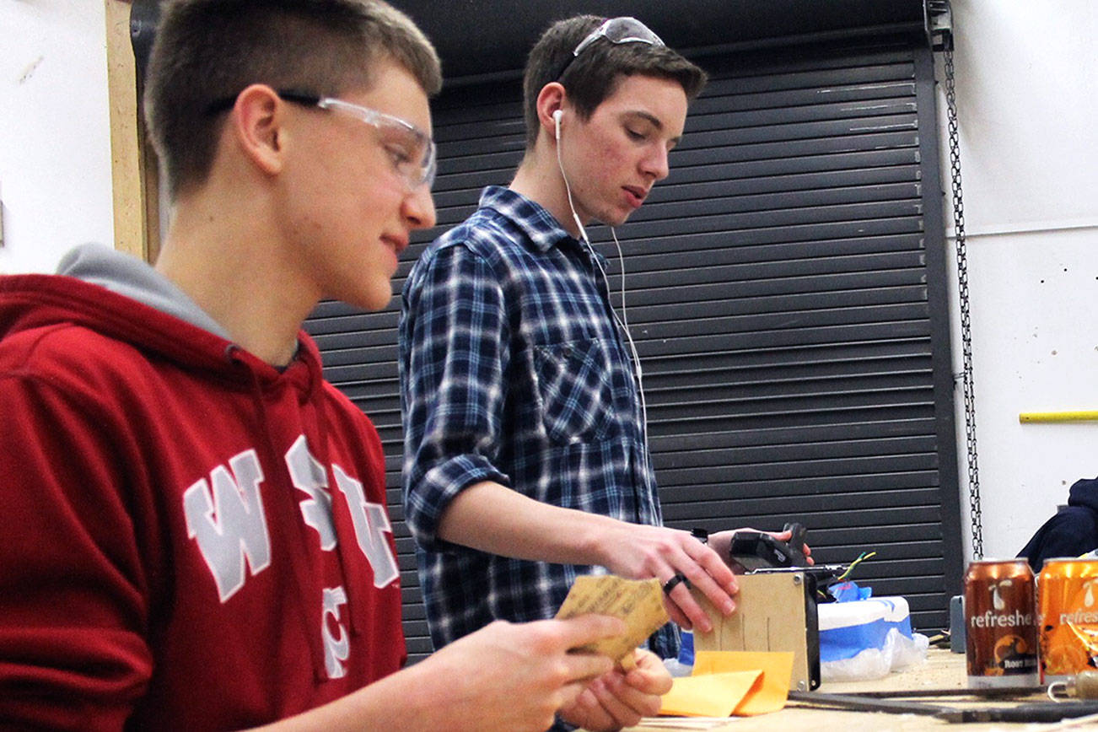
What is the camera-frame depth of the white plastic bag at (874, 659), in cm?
177.6
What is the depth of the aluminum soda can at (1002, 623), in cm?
143.5
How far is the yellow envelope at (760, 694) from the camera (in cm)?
144.3
